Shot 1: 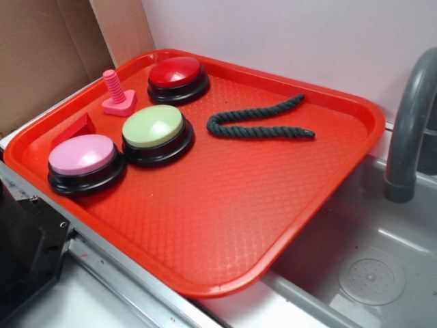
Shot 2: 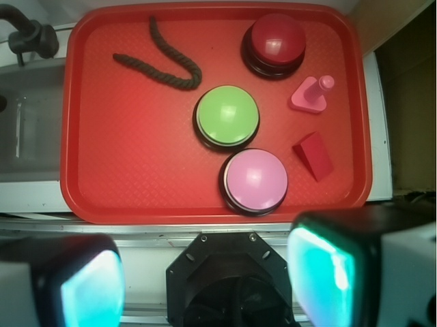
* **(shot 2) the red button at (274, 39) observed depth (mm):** 279
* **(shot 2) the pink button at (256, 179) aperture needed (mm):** 77
